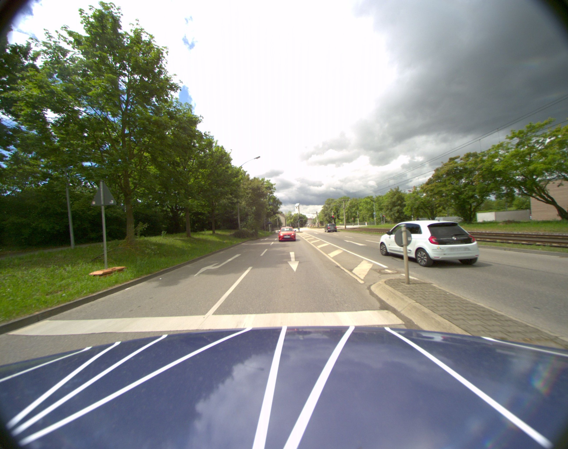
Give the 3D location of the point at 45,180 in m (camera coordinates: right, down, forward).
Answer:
(-17.55, -3.42, 14.62)

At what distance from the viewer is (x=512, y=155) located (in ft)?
51.2

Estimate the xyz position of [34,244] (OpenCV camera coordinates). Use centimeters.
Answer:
(-1460, 104, 1164)

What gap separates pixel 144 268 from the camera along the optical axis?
6.99m

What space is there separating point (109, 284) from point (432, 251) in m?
9.55

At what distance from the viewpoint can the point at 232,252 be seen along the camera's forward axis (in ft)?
44.5

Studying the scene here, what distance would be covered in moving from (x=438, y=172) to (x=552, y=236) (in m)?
13.3

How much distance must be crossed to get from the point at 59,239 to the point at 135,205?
914 centimetres

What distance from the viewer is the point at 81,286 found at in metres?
5.46

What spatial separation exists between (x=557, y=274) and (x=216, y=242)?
17.9 metres

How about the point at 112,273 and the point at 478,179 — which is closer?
the point at 112,273

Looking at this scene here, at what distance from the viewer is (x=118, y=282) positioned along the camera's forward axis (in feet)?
19.0

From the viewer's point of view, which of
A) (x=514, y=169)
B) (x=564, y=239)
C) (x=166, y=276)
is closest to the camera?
(x=166, y=276)

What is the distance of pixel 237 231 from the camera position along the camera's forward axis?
24.3 meters

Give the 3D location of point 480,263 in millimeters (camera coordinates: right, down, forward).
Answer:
(5187, 967, 5288)

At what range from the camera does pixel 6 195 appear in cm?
1267

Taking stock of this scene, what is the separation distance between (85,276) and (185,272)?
2.82m

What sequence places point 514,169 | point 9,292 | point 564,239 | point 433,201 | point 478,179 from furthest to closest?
1. point 433,201
2. point 478,179
3. point 514,169
4. point 564,239
5. point 9,292

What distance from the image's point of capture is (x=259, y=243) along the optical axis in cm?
1939

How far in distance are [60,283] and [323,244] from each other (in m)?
14.2

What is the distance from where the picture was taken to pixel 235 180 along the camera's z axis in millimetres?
20351

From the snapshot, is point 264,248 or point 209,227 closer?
point 264,248

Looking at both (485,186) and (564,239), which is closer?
(564,239)
